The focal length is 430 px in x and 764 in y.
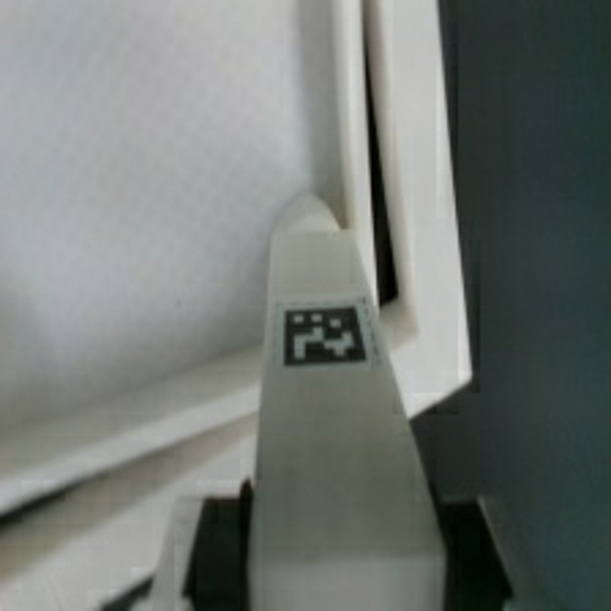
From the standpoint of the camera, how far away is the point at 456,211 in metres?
0.203

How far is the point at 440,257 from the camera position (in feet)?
0.573

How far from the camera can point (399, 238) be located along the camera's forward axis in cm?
17.5

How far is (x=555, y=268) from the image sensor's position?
0.702 feet

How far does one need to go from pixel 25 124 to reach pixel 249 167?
0.293 ft

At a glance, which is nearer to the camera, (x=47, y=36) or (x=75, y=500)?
(x=47, y=36)

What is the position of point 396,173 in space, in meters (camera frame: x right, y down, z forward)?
(0.034, -0.028, 0.168)

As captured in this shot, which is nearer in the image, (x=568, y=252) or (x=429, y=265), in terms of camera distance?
(x=429, y=265)

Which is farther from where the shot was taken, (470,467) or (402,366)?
(470,467)

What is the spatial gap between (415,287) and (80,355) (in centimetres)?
14.7

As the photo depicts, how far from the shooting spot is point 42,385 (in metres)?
0.193

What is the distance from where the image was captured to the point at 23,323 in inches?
7.36

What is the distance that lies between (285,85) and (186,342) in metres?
0.079

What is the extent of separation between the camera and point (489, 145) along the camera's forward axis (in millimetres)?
199

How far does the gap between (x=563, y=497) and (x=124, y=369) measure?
0.233 metres

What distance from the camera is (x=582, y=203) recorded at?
21.0cm

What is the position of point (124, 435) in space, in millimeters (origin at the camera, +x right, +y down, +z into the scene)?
(-81, 33, 188)

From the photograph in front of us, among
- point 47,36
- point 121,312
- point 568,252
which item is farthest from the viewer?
point 568,252

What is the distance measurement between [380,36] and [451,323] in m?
0.071

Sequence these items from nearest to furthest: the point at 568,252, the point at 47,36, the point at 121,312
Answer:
the point at 47,36
the point at 121,312
the point at 568,252

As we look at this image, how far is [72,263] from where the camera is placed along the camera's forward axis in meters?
0.185

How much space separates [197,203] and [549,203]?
0.542ft

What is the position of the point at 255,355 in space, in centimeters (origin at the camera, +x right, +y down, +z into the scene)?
(-2.5, 1.4, 19.8)
